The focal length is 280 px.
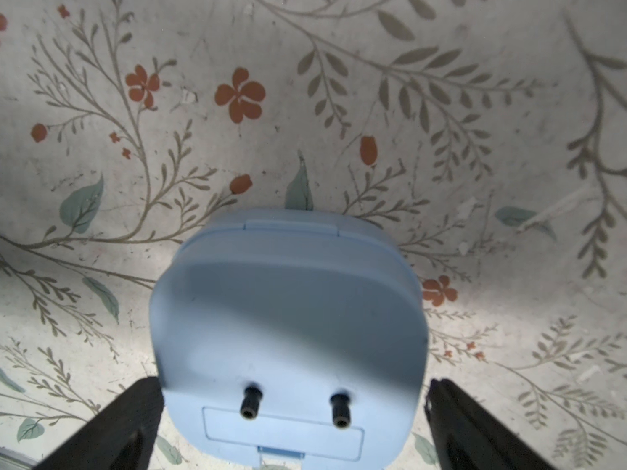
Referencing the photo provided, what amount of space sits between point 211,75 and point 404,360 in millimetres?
110

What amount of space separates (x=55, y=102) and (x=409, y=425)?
0.172 meters

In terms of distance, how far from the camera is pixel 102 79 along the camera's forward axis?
9.8 cm

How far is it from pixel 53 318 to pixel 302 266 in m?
0.153

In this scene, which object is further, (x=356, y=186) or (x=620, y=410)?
(x=620, y=410)

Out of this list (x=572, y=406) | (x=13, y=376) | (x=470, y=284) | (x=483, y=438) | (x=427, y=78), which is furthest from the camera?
(x=13, y=376)

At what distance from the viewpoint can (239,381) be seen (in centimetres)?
9.6

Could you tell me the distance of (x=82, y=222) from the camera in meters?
0.121

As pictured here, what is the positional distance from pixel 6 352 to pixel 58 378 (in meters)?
0.033

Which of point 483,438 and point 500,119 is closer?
point 483,438

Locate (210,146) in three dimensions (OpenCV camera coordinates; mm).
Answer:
(-39, -31, 105)

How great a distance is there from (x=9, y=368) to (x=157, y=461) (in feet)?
0.350

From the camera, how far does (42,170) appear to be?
0.370 feet

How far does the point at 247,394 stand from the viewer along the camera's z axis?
9.6 cm

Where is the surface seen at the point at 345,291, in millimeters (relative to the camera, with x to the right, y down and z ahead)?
(9, 16, 86)

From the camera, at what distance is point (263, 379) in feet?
0.312

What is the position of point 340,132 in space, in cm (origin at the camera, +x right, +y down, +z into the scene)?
(0.9, -3.4, 10.1)

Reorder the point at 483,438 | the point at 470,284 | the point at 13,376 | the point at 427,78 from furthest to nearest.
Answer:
the point at 13,376 → the point at 470,284 → the point at 427,78 → the point at 483,438

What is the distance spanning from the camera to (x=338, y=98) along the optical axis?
0.097 m

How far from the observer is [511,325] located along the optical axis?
12.6cm

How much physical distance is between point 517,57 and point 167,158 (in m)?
0.123

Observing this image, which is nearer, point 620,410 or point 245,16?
point 245,16

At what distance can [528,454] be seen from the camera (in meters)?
0.066
